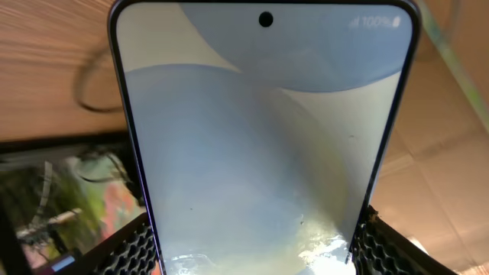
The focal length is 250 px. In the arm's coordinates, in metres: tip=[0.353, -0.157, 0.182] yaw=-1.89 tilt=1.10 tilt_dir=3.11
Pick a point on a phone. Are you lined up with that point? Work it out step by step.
Phone: at (262, 83)
Spot straight below the gripper: (242, 225)
Gap right in the image ≈ 0.025 m
Gap up in the image ≈ 0.037 m
Image right, in the arm's axes = (cos(yaw), sin(yaw)) = (cos(-1.89), sin(-1.89)) = (-0.314, -0.949)
Image up, in the arm's axes = (-sin(yaw), cos(yaw)) = (0.949, -0.314)
Move = gap right × image right + gap up × image up = 0.025 × (-0.314, -0.949) + 0.037 × (0.949, -0.314) = (0.027, -0.035) m
Target = tip + move = (0.353, -0.157) + (0.027, -0.035) = (0.380, -0.192) m
Length of the move = √(0.027² + (-0.035)²) = 0.044 m
Lined up (within 0.02 m)? 0.044 ≥ 0.02, so no
